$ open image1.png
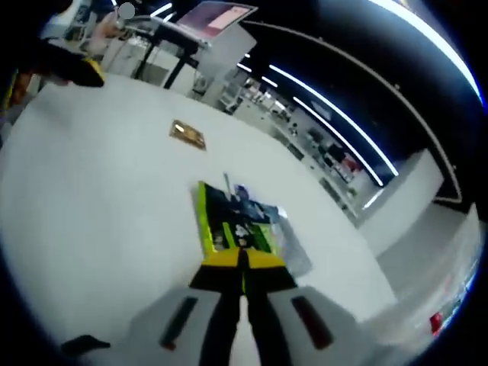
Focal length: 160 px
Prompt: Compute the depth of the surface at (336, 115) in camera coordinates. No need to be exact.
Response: roughly 411 cm

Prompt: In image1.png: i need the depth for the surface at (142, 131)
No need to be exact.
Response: roughly 18 cm

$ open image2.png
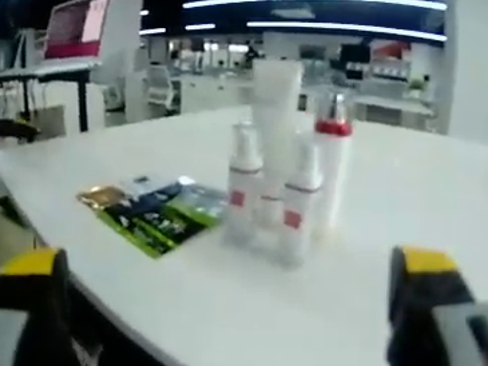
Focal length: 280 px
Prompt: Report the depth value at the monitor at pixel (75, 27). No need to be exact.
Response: roughly 72 cm

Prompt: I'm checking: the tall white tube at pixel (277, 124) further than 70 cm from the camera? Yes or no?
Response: no

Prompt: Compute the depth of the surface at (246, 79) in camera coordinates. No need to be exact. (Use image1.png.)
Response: roughly 445 cm

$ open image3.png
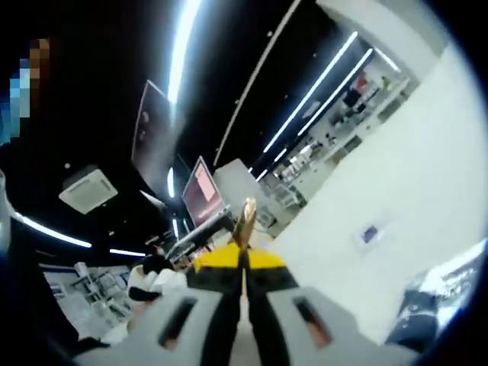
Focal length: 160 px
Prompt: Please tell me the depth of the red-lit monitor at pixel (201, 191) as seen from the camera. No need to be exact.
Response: roughly 69 cm

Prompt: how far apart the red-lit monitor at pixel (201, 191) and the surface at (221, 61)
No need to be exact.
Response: roughly 231 cm

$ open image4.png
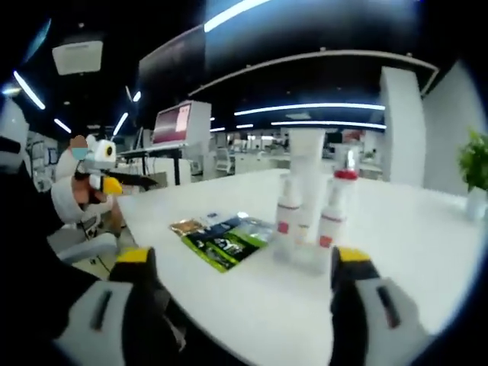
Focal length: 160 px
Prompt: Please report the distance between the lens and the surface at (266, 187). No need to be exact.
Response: roughly 67 cm

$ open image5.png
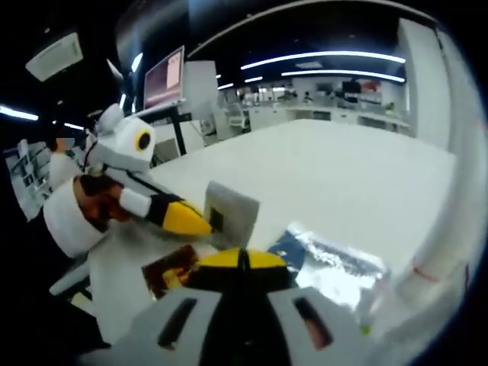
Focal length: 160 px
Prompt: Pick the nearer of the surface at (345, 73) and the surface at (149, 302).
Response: the surface at (149, 302)

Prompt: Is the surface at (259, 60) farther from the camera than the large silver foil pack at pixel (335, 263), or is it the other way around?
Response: the surface at (259, 60)

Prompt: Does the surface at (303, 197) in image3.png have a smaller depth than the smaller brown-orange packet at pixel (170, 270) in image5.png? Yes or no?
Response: no

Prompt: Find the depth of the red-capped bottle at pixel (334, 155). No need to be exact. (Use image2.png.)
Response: roughly 27 cm

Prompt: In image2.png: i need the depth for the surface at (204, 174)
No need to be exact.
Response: roughly 48 cm

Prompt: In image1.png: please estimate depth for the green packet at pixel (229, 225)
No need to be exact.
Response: roughly 16 cm

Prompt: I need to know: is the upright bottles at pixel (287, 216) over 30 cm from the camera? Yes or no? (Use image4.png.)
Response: no

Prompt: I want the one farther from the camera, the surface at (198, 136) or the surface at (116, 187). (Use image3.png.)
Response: the surface at (198, 136)

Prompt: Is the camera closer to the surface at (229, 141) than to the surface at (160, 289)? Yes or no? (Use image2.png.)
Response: no

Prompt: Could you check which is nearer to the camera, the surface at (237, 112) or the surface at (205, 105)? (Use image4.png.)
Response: the surface at (205, 105)

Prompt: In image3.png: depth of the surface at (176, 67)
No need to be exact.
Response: roughly 138 cm

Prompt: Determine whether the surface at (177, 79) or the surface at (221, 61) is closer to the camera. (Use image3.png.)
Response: the surface at (177, 79)

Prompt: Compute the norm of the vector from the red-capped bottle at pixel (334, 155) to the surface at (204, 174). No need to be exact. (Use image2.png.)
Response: roughly 26 cm

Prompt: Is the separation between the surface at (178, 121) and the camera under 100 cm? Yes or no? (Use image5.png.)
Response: yes

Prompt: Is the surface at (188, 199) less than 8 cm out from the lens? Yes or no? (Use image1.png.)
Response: no

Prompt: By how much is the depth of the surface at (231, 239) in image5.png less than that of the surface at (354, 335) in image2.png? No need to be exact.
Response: 4 cm

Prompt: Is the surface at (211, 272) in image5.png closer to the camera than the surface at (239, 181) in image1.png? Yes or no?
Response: yes

